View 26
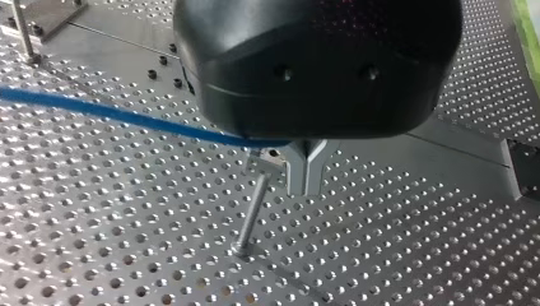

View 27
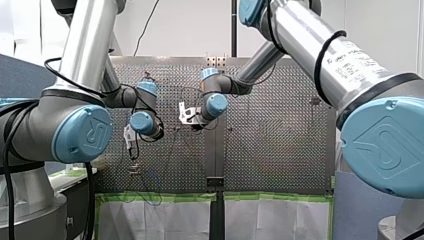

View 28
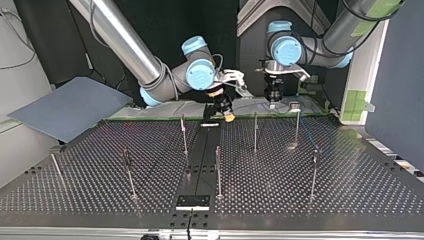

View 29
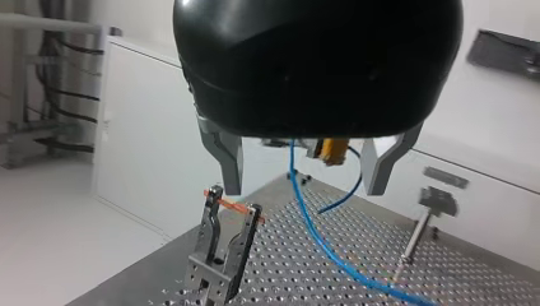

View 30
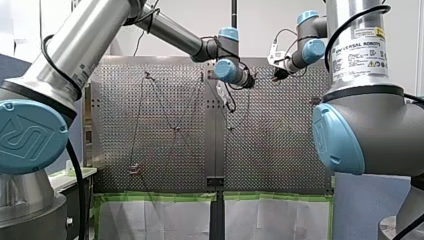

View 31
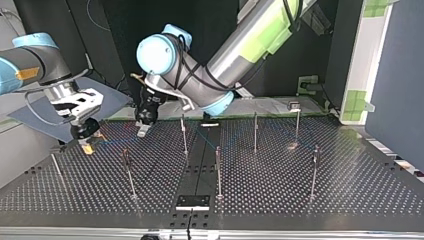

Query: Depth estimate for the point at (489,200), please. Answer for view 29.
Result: Roughly 41.2 inches.
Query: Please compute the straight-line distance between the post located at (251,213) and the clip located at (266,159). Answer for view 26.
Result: Roughly 2.6 inches.
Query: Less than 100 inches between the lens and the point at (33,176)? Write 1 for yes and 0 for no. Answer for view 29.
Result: 1
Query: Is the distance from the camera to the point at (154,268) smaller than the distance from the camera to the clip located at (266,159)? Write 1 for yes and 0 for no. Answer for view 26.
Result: 0
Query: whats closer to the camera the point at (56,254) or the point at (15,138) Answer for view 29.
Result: The point at (56,254).
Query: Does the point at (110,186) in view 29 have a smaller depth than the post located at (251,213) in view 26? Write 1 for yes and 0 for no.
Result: 0
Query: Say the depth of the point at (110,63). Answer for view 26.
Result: Roughly 17.6 inches.
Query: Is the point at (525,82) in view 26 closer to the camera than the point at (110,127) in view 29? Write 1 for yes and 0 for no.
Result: 1
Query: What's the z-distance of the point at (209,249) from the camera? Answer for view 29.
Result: Roughly 9.0 inches.
